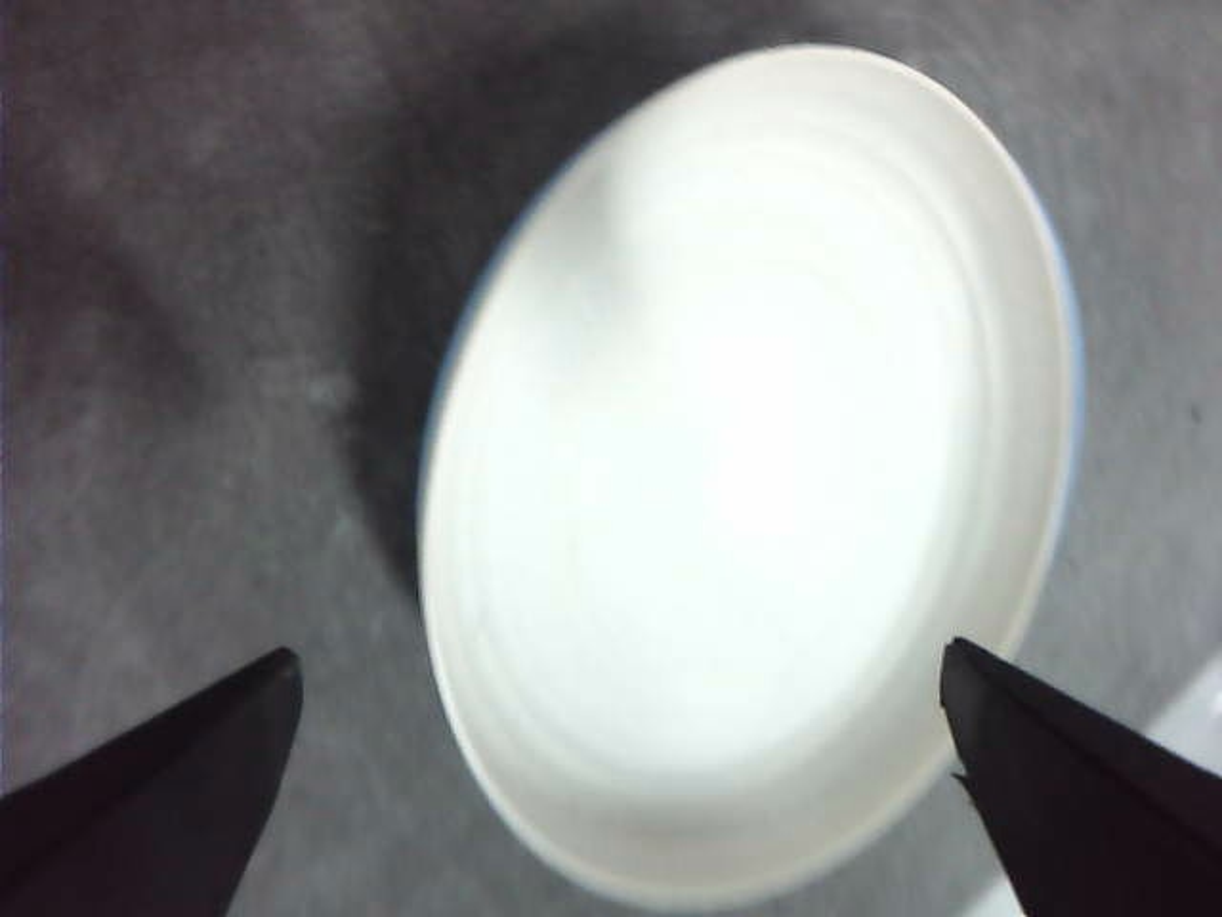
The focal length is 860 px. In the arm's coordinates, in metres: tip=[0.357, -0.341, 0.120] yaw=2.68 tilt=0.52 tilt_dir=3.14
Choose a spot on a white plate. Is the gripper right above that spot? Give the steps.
White plate: at (753, 447)
Spot straight below the gripper: (473, 553)
Gap right in the image ≈ 0.077 m
Gap up in the image ≈ 0.018 m
Image right, in the arm's axes = (cos(yaw), sin(yaw)) = (cos(2.68), sin(2.68)) = (-0.895, 0.445)
Image up, in the arm's axes = (-sin(yaw), cos(yaw)) = (-0.445, -0.895)
Move = gap right · image right + gap up · image up = 0.077 · (-0.895, 0.445) + 0.018 · (-0.445, -0.895) = (-0.077, 0.018) m
Goal = tip + move = (0.357, -0.341) + (-0.077, 0.018) = (0.280, -0.323) m
Length of the move = √((-0.077)² + 0.018²) = 0.079 m
Lined up (within 0.02 m)? 0.079 ≥ 0.02, so no
